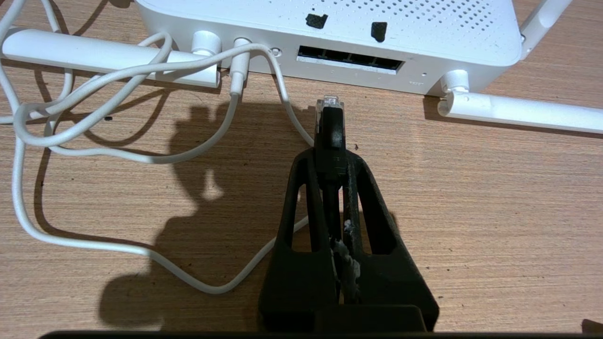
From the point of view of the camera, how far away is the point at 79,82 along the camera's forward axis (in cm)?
15.0

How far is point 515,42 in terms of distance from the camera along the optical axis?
0.159 metres

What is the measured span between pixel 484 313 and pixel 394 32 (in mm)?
146

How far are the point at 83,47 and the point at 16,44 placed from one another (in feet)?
0.092

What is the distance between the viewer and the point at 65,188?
0.443 feet

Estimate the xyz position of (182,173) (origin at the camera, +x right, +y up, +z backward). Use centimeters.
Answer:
(-5.7, 0.1, -14.6)

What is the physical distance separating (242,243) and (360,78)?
0.108 meters

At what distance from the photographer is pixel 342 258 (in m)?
0.092

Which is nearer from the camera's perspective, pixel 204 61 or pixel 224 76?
pixel 204 61

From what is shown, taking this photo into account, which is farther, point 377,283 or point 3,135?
point 3,135

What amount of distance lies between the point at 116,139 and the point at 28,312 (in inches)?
3.08

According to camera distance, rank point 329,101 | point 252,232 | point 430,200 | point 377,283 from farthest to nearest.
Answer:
point 430,200
point 252,232
point 329,101
point 377,283

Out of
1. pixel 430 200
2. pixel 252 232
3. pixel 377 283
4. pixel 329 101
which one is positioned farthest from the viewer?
pixel 430 200

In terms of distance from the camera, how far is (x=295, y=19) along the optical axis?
5.53 inches

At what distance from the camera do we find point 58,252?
127 millimetres

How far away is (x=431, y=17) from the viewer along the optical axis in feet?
0.499

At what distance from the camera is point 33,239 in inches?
5.00

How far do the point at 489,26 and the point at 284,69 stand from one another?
0.358ft

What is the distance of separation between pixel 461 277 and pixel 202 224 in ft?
0.431

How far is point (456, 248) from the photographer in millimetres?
159

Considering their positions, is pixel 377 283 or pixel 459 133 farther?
pixel 459 133

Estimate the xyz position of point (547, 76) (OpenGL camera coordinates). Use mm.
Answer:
(169, 67, -208)

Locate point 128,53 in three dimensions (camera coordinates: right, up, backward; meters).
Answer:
(-0.073, 0.051, -0.128)
